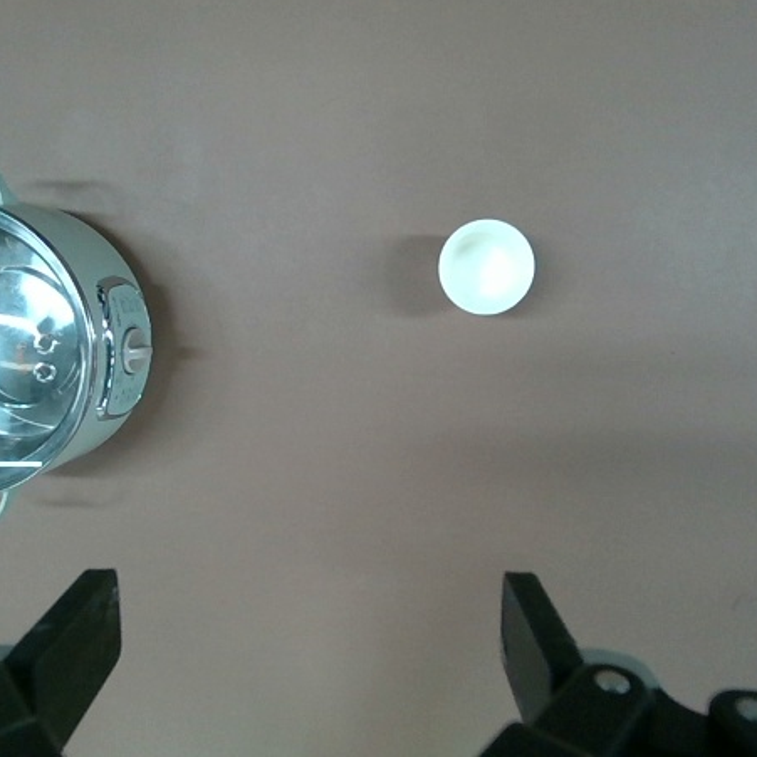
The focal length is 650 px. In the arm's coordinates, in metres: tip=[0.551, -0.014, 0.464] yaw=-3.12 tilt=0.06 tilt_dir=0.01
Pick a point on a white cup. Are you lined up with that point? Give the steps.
White cup: at (485, 261)
Where the gripper would land: (371, 382)
Error right in the image ≈ 0.100 m
Error up in the image ≈ 0.111 m
Image right, in the arm's axes = (cos(yaw), sin(yaw)) = (cos(-3.12), sin(-3.12)) = (-1.000, -0.022)
Image up, in the arm's axes = (-sin(yaw), cos(yaw)) = (0.022, -1.000)
Move = error right × image right + error up × image up = 0.100 × (-1.000, -0.022) + 0.111 × (0.022, -1.000) = (-0.098, -0.113) m
New position = tip + move = (0.551, -0.014) + (-0.098, -0.113) = (0.453, -0.127) m
Length of the move = √((-0.098)² + (-0.113)²) = 0.150 m
Lined up (within 0.02 m)? 0.150 ≥ 0.02, so no
